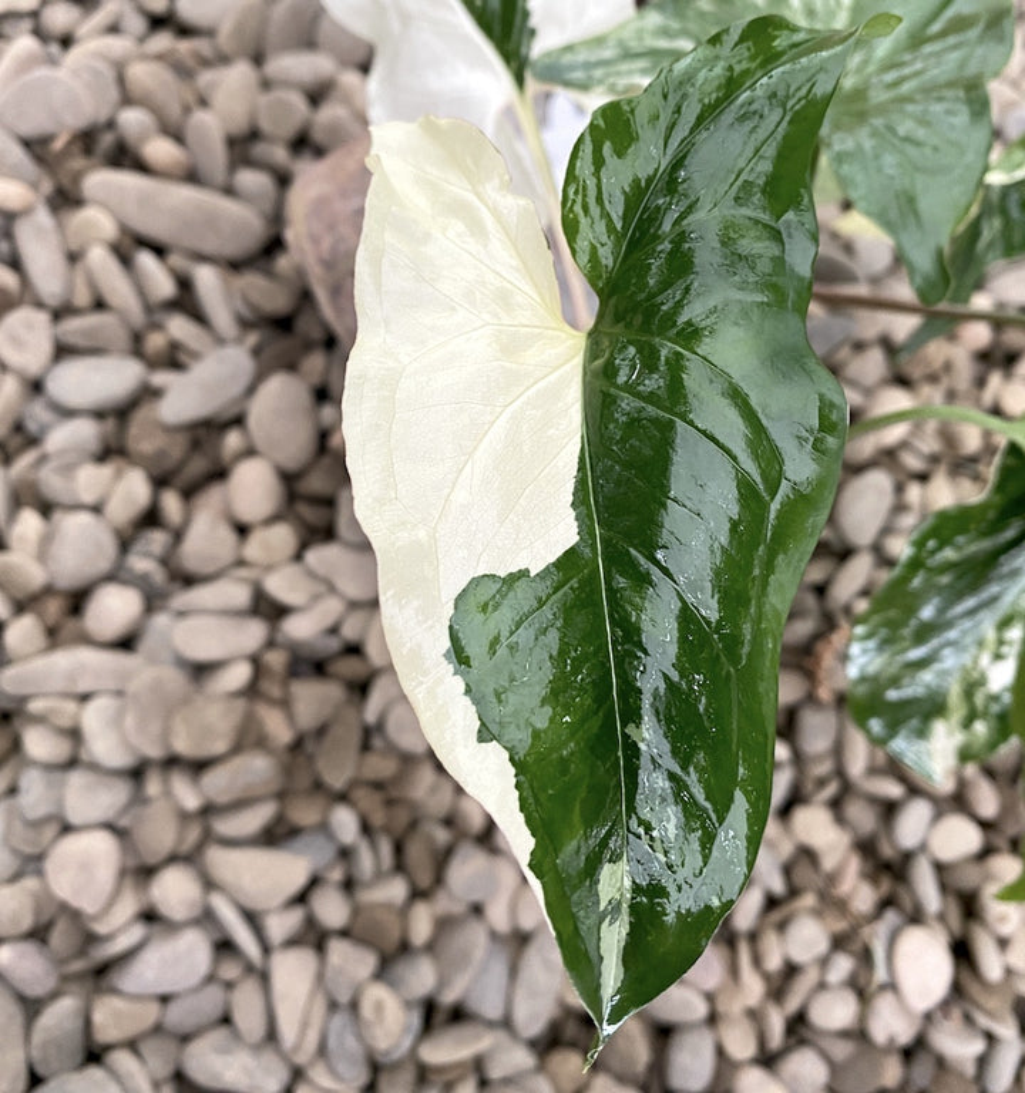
Which object is longer along its longest side, the tan pebble at (921, 967) or the pebble at (178, 214)?
the pebble

How much is the width of the pebble at (178, 214)?
20 millimetres

Determine the physical width of the tan pebble at (921, 967).
18 millimetres

Where along the depth axis is the pebble at (178, 214), counting from the camera?
458 millimetres

For the log: distance between the tan pebble at (921, 967) and the pebble at (178, 214)?
315 millimetres

Range to the tan pebble at (921, 967)?
443 millimetres

